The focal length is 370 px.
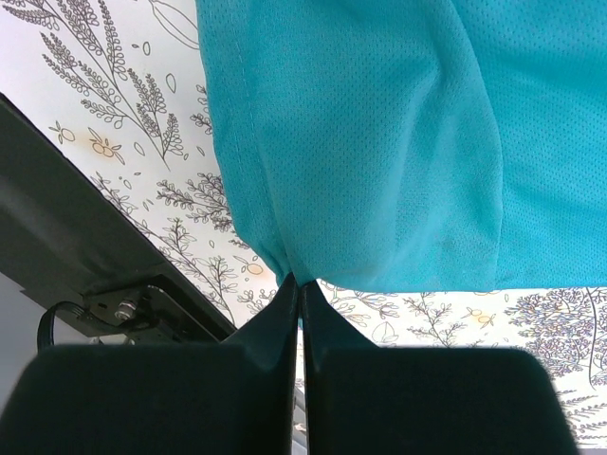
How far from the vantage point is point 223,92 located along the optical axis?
5.19 inches

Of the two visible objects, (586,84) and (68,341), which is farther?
(68,341)

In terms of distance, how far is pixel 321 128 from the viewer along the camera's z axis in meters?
0.131

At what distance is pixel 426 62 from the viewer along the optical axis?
0.118 m

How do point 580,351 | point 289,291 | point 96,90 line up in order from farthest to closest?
point 580,351 → point 96,90 → point 289,291

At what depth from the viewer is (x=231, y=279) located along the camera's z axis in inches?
8.58

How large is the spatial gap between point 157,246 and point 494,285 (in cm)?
17.7

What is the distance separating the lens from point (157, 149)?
157 mm

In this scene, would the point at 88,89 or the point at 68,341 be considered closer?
the point at 88,89

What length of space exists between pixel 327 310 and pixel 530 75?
10.0 cm

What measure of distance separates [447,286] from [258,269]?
10.1 cm

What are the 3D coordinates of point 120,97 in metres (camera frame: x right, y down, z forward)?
(-0.070, -0.052, 0.141)

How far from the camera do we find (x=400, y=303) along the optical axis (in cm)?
21.6

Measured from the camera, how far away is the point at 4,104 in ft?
0.491

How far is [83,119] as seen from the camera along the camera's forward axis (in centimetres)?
15.0

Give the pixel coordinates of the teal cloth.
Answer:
[379, 142]

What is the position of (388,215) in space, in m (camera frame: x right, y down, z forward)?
(0.034, -0.007, 0.151)

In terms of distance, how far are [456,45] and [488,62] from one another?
0.043ft
